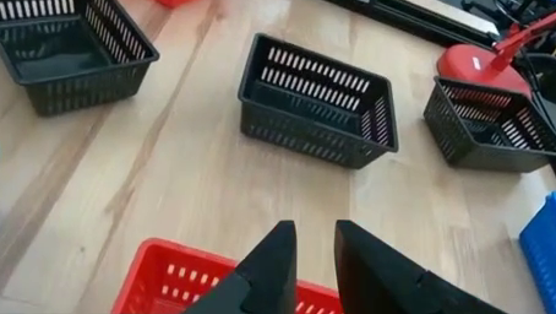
If I'm looking through this camera, how far away is the spot at (x=285, y=87)?
[a] 29 cm
[b] 44 cm
-> b
camera to the spot at (x=483, y=162) distance pls
[a] 322 cm
[b] 46 cm
[c] 168 cm
[d] 87 cm
-> b
How far back from the lens is the spot at (x=277, y=281)?
[a] 5 cm
[b] 7 cm
-> b
Where along the depth axis is the spot at (x=283, y=153), counting from the camera?
[a] 18 cm
[b] 8 cm
[c] 39 cm
[d] 83 cm
-> c
What distance is the spot at (x=72, y=65) from the camera at?
[a] 113 cm
[b] 37 cm
[c] 65 cm
-> b
For my depth test, please say which of the spot at (x=183, y=189) and the spot at (x=195, y=270) is the farther object.
[a] the spot at (x=195, y=270)
[b] the spot at (x=183, y=189)
-> b
distance from the spot at (x=72, y=65) to the spot at (x=277, y=281)?
[a] 37 cm
[b] 5 cm
[c] 19 cm
[d] 9 cm
-> a
